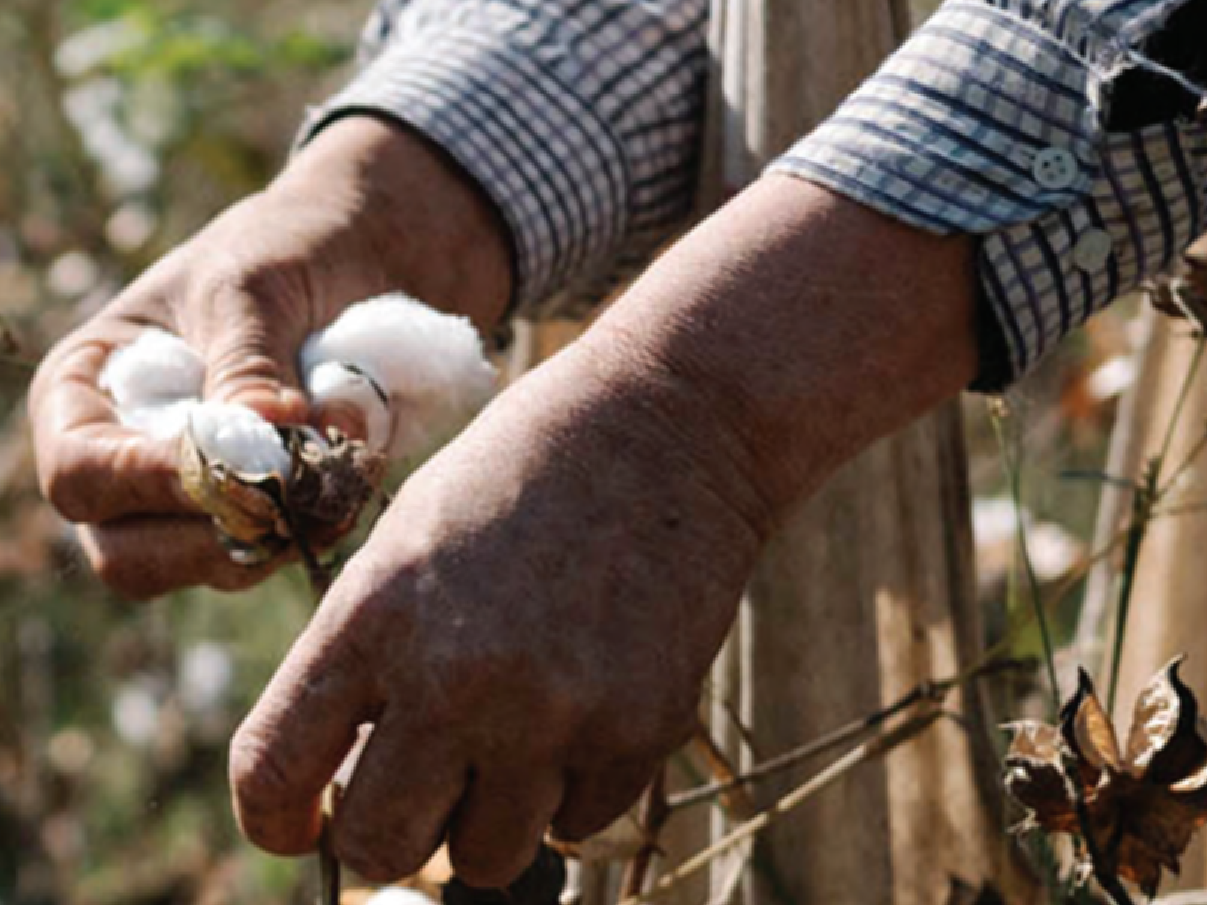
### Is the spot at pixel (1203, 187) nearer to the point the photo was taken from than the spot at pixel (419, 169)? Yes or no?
Yes.

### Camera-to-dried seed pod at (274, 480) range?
0.975 m.

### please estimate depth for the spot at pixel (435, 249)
1.226 m.

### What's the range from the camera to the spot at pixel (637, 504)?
0.944 m.

